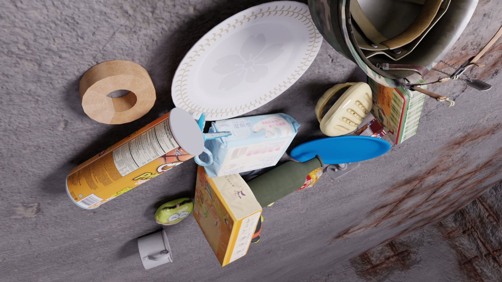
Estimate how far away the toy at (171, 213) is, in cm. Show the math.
Edge pixels: (154, 217), (193, 205)
Real span: about 9.4 cm
Apparent span = sqrt((193 - 154)^2 + (217 - 205)^2) = 41 px
Focal length: about 360 px
Depth = focal length * real span / apparent span = 360 * 9.4 / 41 = 82.5 cm
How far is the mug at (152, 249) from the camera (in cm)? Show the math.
Edge pixels: (149, 234), (158, 265)
Real span: about 8.2 cm
Apparent span = sqrt((158 - 149)^2 + (265 - 234)^2) = 32 px
Depth = focal length * real span / apparent span = 360 * 8.2 / 32 = 92.2 cm
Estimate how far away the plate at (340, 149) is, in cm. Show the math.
Edge pixels: (289, 154), (390, 145)
Real span: about 23.4 cm
Apparent span = sqrt((390 - 289)^2 + (154 - 145)^2) = 101 px
Depth = focal length * real span / apparent span = 360 * 23.4 / 101 = 83.4 cm
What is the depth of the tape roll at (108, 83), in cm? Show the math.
Edge pixels: (79, 92), (155, 92)
Real span: about 10.2 cm
Apparent span = 155 - 79 = 76 px
Depth = focal length * real span / apparent span = 360 * 10.2 / 76 = 48.3 cm
